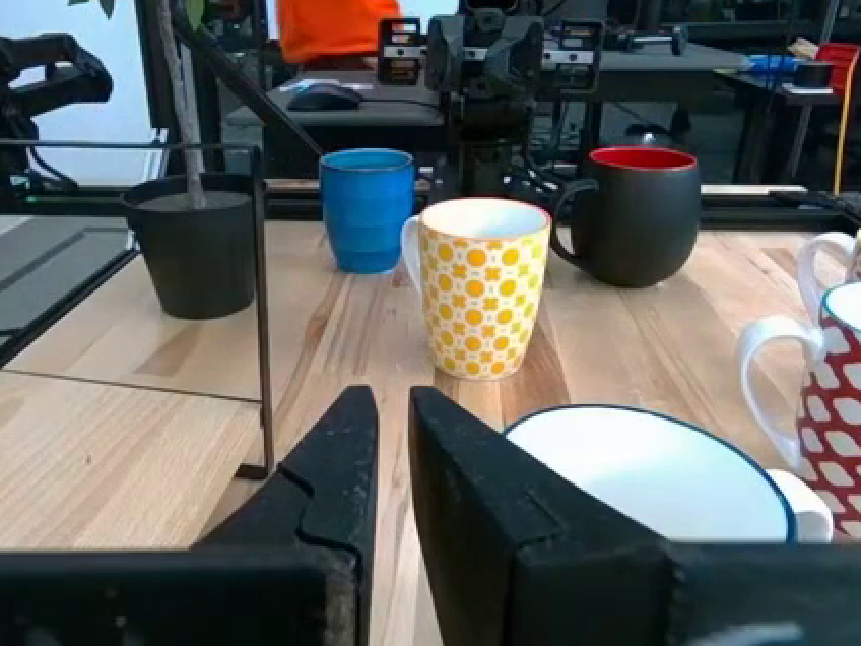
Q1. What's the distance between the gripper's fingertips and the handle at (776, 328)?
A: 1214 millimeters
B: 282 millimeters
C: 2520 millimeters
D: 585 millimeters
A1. B

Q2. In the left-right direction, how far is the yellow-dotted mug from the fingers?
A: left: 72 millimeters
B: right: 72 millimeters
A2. B

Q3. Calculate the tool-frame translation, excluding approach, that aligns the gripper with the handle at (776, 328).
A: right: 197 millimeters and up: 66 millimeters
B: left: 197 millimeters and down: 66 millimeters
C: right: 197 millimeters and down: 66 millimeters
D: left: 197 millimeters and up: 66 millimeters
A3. C

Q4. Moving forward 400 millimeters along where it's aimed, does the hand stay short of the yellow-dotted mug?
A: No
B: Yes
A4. A

